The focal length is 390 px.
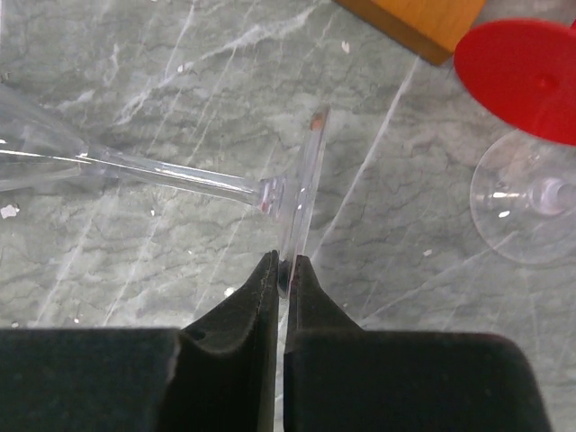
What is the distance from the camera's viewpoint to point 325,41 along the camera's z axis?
0.610ft

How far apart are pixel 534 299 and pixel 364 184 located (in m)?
0.105

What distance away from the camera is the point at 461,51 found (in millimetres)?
161

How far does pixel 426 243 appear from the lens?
0.628 ft

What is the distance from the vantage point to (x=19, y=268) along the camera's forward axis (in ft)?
0.621

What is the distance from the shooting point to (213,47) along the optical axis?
0.185 metres

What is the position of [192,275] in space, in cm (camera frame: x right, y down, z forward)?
(-4.6, 2.9, 19.0)

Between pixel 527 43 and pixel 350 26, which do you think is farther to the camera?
pixel 350 26

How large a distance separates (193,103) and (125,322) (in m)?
0.110

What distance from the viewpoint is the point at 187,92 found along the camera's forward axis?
18.6 centimetres

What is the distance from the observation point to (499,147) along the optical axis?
189 mm

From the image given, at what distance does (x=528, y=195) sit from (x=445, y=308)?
0.070 meters

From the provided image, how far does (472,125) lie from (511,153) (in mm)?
24

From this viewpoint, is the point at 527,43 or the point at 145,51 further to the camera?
the point at 145,51

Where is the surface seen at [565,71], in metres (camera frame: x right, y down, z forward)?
(0.101, -0.052, 0.136)

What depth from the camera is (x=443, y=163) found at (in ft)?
0.622

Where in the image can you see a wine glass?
(139, 172)

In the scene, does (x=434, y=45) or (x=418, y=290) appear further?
(x=418, y=290)
